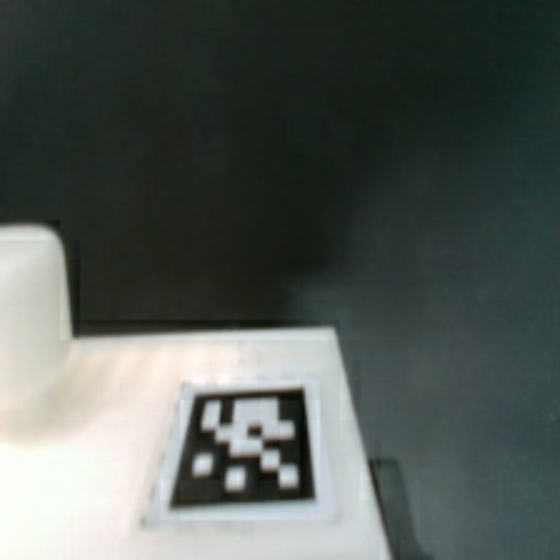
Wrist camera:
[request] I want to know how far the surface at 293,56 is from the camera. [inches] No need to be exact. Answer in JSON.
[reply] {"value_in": 4}
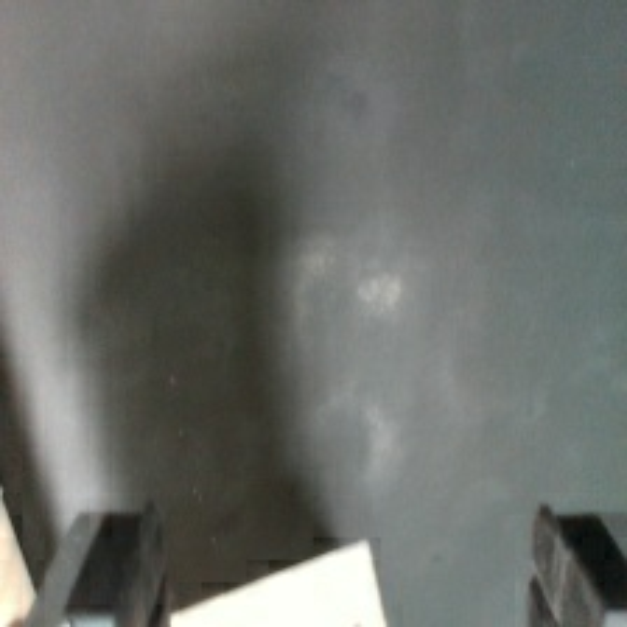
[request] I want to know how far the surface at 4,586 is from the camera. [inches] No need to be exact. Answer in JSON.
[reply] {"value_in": 6}
